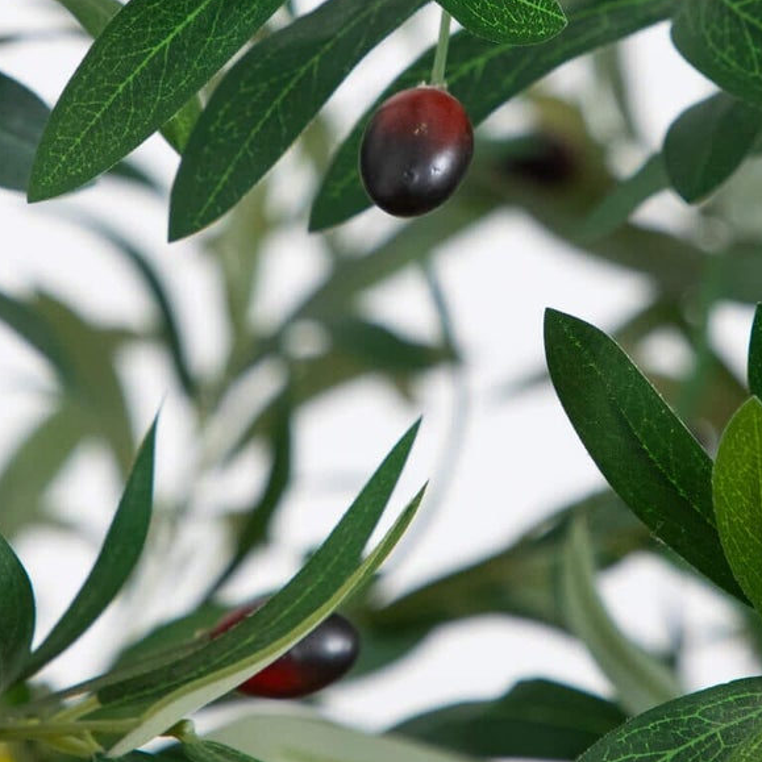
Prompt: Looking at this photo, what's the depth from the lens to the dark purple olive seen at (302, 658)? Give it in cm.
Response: The camera is 45.9cm from the dark purple olive seen at (302, 658).

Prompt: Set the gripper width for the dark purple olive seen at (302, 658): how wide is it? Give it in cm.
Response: Looks like 1.6cm.

